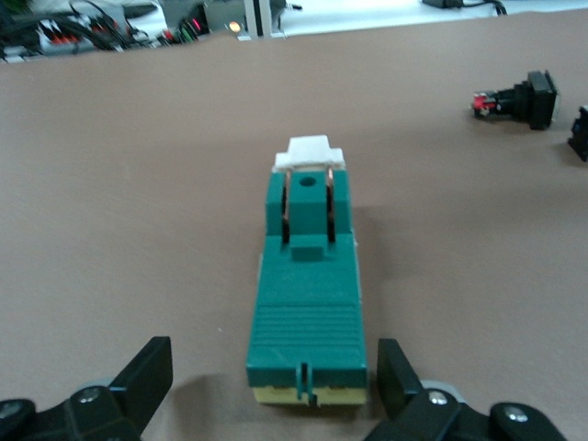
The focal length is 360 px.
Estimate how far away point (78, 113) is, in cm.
41.4
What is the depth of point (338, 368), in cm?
12.5
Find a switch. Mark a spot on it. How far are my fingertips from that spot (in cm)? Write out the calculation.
Where the fingertips would meet: at (274, 359), depth ≈ 16.4 cm
Switch: at (309, 303), depth ≈ 14.5 cm
Ahead = object depth - fingertip depth = 14.5 - 16.4 = -1.9 cm
Right of the fingertips ≈ 1.5 cm
Down from the fingertips ≈ -3.0 cm
Total distance = √(ahead² + right² + down²) = √((-1.9)² + 1.5² + (-3.0)²) = 3.9 cm
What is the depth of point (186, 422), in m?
0.142
